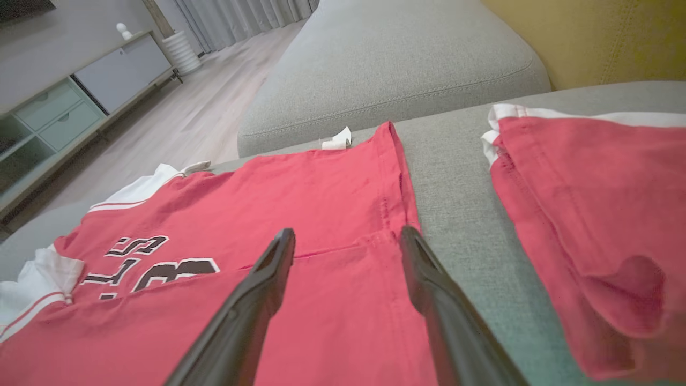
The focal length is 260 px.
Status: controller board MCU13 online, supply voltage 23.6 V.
Question: Along the viewing direction, how far away is point (332,65), in cm?
Answer: 50.0

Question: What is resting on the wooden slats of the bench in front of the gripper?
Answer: The surface isn't wooden slats; it is upholstered in grey-green fabric.

Question: Hey, which is nearer the camera, point (103,127) or point (411,120)?
Answer: point (411,120)

Question: depth check: the low cabinet at pixel (64,101) vs point (226,76), which is farther
Answer: point (226,76)

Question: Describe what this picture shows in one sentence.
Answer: Two dark gripper fingers hover over red and white clothing laid on a grey-green sofa, with a low cabinet and a curtain in the room behind.

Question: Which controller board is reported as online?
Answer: MCU13

Question: For this image, determine the depth of point (92,257). [cm]
Answer: 26.4

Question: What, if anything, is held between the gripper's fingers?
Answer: Nothing; the fingers are open.

